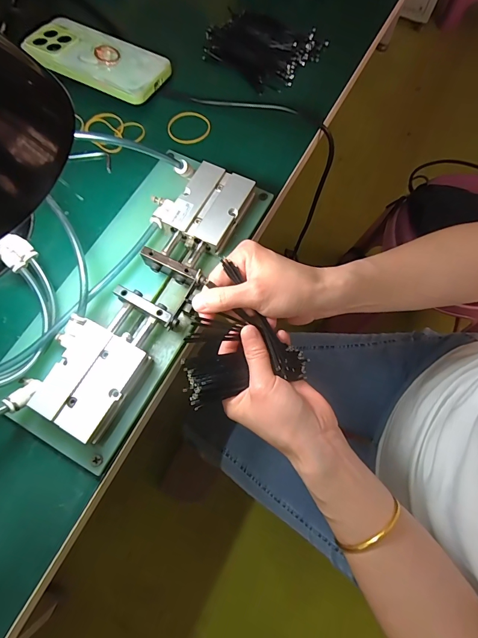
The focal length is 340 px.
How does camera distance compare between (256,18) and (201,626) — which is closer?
(256,18)

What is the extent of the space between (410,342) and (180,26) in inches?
24.68

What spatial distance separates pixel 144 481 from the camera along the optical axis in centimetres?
87.3

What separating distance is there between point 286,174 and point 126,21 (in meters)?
0.449

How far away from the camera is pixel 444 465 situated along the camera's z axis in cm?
30.5

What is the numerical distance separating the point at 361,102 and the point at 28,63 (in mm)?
1502

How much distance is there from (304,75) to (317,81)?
1.6 cm

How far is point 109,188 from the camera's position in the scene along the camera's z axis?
34.5 centimetres

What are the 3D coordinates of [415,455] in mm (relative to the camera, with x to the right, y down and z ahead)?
(183, 141, 354)

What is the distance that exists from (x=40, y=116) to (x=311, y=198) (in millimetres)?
960

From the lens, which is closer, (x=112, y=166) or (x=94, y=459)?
(x=94, y=459)

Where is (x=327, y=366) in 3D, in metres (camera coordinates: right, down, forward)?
(0.129, 0.070, 0.501)

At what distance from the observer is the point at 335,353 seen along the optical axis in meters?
0.500

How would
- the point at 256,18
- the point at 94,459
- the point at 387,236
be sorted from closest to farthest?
the point at 94,459, the point at 256,18, the point at 387,236

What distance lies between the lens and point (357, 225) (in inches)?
51.09

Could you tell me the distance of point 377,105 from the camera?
1366 mm

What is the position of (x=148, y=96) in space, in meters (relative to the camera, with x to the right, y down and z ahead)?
(-0.097, -0.238, 0.366)

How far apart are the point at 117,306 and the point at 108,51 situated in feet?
0.965

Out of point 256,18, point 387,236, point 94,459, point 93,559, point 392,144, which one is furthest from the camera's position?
point 392,144

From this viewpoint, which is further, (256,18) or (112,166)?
(256,18)

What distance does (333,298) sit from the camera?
0.277m

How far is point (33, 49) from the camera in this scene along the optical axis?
0.364 m

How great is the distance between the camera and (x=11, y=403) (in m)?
0.240
